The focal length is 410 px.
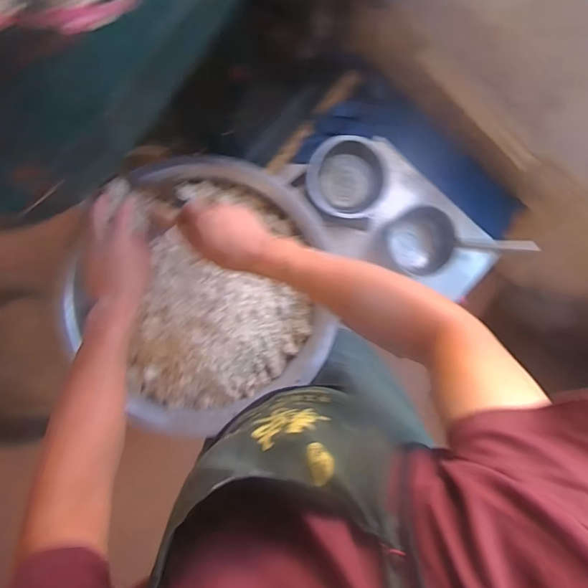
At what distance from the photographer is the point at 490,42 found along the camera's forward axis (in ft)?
2.766

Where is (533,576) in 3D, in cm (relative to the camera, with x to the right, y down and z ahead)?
(11.7, 13.8, 20.2)

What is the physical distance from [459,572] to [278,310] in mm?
525

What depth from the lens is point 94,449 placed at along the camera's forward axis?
17.50 inches

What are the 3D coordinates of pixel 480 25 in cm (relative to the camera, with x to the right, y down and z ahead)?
(37.1, -53.5, 82.6)

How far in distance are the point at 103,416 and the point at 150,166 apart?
1.360 ft

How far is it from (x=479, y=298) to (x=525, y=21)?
3.304 ft

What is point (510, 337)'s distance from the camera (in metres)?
1.554

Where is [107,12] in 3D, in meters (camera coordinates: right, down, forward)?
(-0.150, -0.228, 0.335)

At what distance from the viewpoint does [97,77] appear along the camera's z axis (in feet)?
1.102

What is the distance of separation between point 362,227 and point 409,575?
83.9 centimetres

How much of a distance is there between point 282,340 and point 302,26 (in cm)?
50.1

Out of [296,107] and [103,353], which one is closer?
[103,353]

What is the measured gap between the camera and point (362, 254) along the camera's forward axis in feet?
3.302

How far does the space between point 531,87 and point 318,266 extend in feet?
2.449

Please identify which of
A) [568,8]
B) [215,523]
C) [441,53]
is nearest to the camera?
[215,523]

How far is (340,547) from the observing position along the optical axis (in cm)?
26.1

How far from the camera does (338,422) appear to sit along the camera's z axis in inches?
17.08

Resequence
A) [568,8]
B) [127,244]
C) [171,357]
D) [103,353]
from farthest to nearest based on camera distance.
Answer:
[568,8], [171,357], [127,244], [103,353]

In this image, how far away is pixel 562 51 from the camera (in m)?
0.801

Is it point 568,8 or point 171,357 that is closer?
point 171,357

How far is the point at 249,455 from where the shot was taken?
1.264 feet

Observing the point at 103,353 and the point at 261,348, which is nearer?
the point at 103,353
